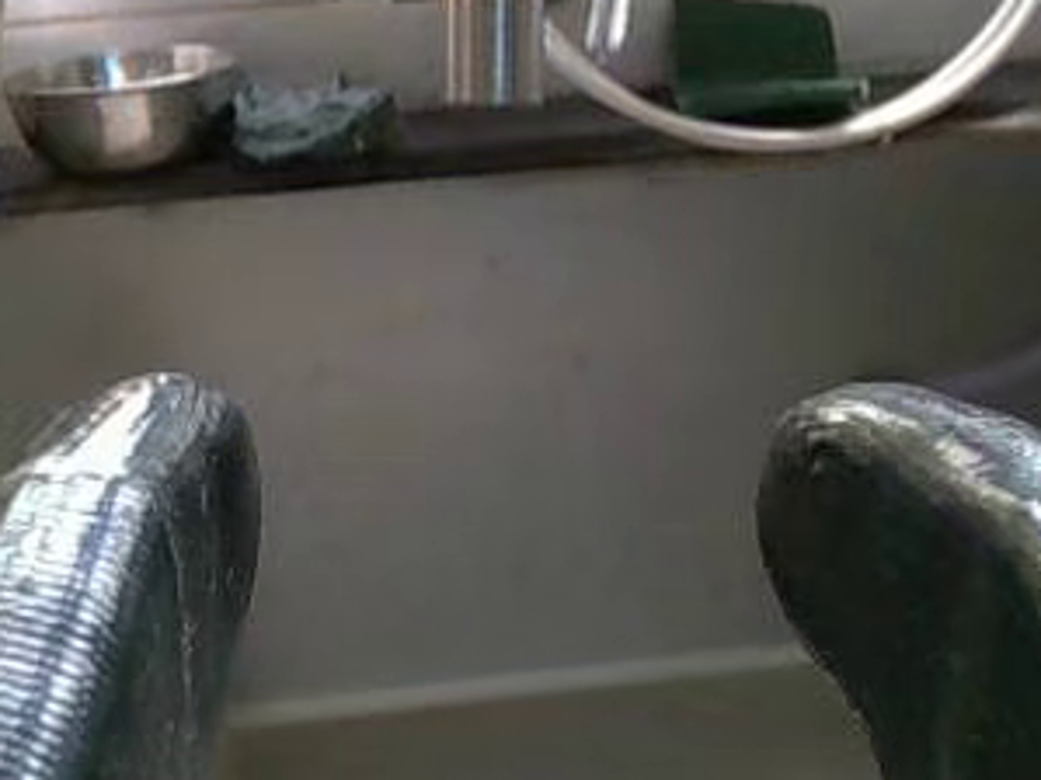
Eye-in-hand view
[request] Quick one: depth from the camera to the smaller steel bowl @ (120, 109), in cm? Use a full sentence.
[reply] The smaller steel bowl @ (120, 109) appears at a camera distance of 48 cm.
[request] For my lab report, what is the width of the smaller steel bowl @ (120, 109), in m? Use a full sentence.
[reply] The breadth of the smaller steel bowl @ (120, 109) is about 0.07 m.
